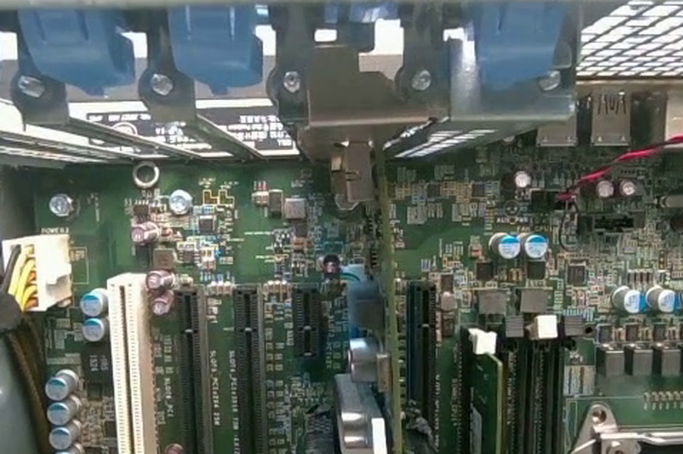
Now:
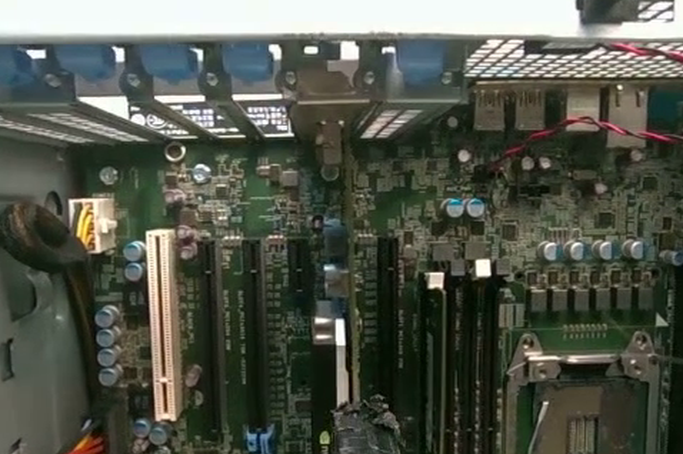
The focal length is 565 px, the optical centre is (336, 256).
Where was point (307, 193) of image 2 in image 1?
[318, 226]
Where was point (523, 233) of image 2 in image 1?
[594, 276]
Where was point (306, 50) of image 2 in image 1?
[318, 36]
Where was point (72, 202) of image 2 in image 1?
[7, 243]
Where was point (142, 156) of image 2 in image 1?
[104, 180]
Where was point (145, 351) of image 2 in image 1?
[111, 428]
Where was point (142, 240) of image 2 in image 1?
[104, 289]
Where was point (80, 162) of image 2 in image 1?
[24, 188]
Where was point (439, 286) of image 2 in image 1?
[490, 350]
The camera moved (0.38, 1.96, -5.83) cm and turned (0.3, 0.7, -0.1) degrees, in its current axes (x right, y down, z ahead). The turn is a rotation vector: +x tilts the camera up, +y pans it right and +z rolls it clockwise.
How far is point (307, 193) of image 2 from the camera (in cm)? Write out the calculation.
In image 1: (318, 226)
Lens distortion: small
Without the rotation = (318, 226) rotated by (-0.3, -0.7, 0.1) degrees = (311, 229)
Shift in y = 229 - 193 = 36 px
Pixels from centre = 229 - 256 = -27 px
Depth = (focal length * move down - pixels from centre * move ahead) / shift = (565 * 1.96 - (-27) * (-5.83)) / 36 = (1107.4 - 157.41) / 36 = 949.99 / 36 = 26.4 cm
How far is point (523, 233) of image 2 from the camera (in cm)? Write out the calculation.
In image 1: (594, 276)
Lens distortion: small
Without the rotation = (594, 276) rotated by (-0.3, -0.7, 0.1) degrees = (586, 279)
Shift in x = 586 - 523 = 63 px
Pixels from centre = 586 - 336 = 250 px
Depth = (focal length * move right - pixels from centre * move ahead) / shift = (565 * 0.38 - 250 * (-5.83)) / 63 = (214.7 - (-1457.5)) / 63 = 1672.2 / 63 = 26.5 cm
